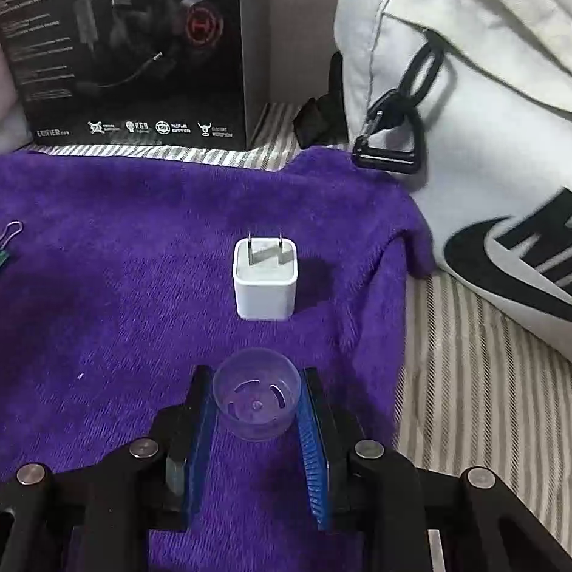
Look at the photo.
As far as I can tell, the white charger plug is 155mm from the camera.
The pale Nike bag appears at a camera distance of 104mm.
The length of the white charger plug is about 38mm.
Measured in 3D, the distance from the pale Nike bag at (553, 161) to the white charger plug at (265, 280) is 130mm.
The white charger plug has a width of 27mm.
